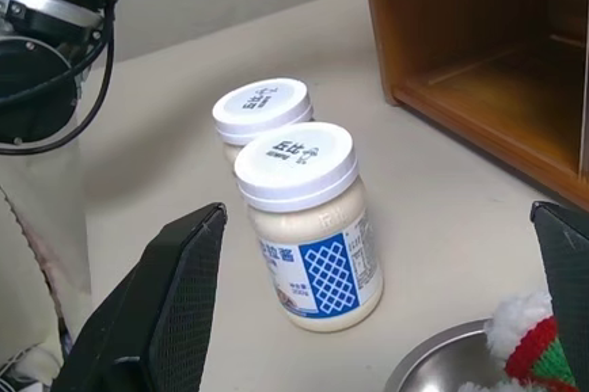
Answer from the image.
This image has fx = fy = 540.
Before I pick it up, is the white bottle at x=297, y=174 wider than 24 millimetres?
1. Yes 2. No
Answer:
1. Yes
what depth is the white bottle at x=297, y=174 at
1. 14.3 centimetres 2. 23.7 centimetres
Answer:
2. 23.7 centimetres
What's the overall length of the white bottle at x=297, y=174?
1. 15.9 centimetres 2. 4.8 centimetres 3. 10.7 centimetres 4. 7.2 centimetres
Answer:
3. 10.7 centimetres
